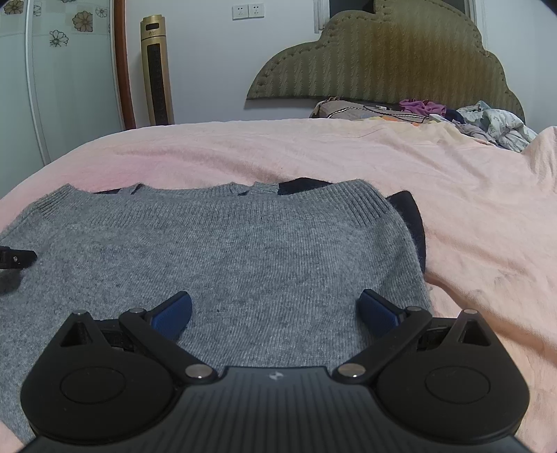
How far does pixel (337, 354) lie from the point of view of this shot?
The depth is 111 mm.
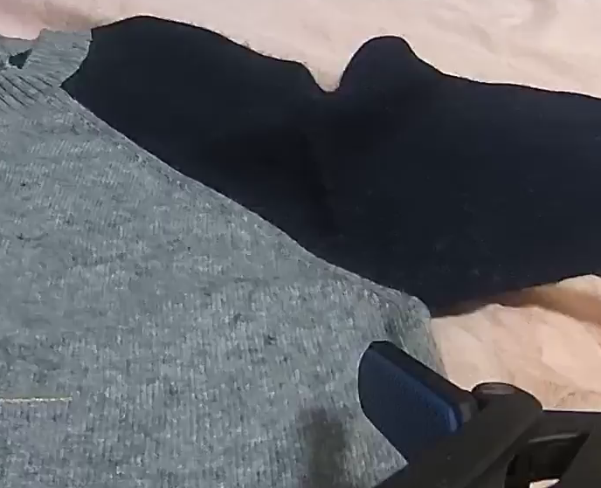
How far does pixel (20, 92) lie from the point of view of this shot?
The depth is 272 mm.
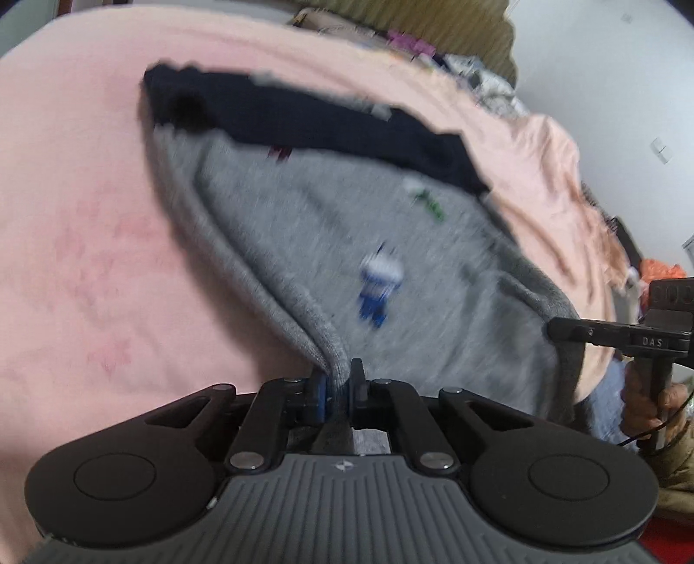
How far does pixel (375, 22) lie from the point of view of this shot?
The depth is 1213 mm.
